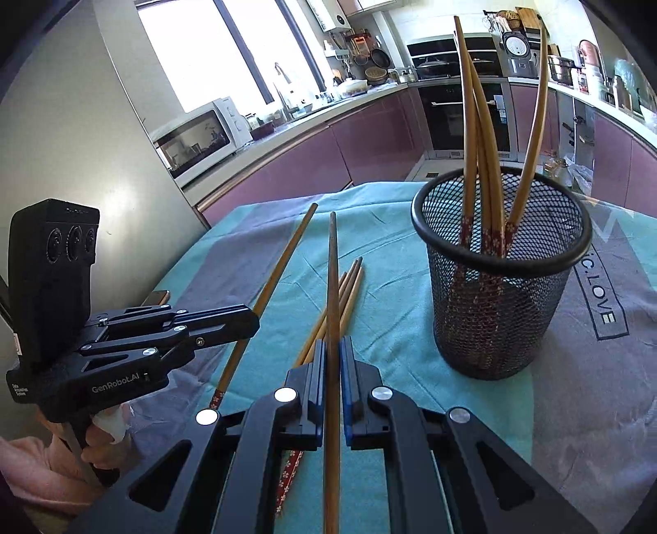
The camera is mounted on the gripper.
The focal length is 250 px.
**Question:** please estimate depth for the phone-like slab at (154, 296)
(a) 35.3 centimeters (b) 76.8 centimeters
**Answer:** a

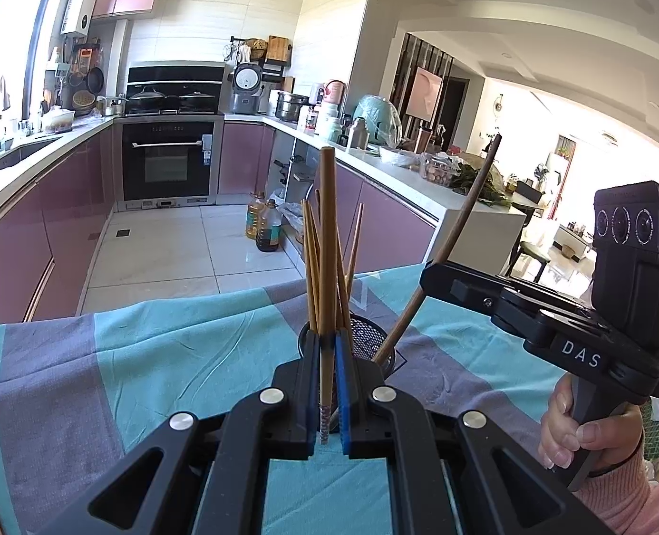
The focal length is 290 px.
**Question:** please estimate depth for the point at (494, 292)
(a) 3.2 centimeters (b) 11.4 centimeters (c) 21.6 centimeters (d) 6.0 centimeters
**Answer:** b

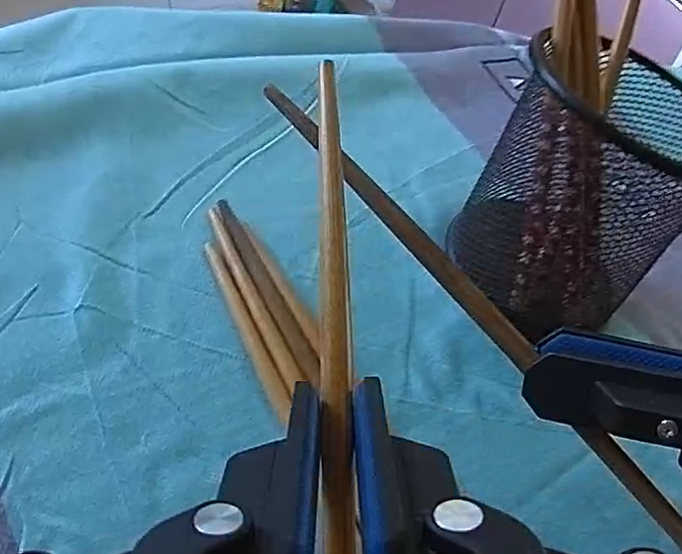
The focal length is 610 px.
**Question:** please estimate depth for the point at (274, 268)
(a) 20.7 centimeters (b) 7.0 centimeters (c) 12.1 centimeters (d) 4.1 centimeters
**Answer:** a

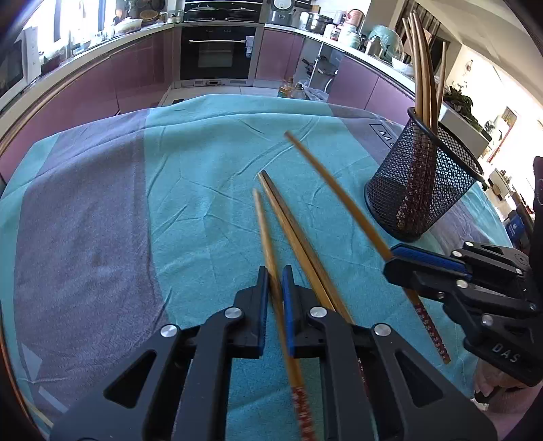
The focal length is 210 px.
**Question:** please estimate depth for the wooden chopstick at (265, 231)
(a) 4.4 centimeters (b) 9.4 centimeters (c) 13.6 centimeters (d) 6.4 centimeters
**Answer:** c

